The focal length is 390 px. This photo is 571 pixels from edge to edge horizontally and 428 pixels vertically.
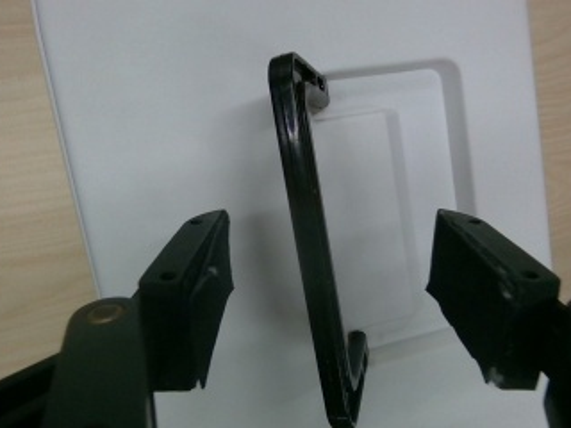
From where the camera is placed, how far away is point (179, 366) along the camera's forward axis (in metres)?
0.074

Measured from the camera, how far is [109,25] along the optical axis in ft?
0.435

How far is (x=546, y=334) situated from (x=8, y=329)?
1.007 ft

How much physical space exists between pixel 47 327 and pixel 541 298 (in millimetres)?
292

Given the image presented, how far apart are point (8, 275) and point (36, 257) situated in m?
0.021

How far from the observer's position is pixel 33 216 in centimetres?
25.6

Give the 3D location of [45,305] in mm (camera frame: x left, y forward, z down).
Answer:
(161, 263, 62)

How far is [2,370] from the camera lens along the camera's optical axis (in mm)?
264

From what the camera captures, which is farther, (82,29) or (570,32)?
(570,32)

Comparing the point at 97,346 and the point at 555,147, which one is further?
the point at 555,147

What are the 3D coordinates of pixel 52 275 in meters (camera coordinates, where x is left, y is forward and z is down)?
(0.156, 0.262, 0.041)

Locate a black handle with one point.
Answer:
(304, 241)

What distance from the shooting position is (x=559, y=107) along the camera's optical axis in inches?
12.14

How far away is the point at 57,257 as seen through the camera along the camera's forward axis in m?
0.261

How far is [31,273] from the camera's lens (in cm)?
26.0

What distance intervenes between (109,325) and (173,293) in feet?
0.037

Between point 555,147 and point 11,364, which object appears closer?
point 11,364

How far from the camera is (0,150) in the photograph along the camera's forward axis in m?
0.249
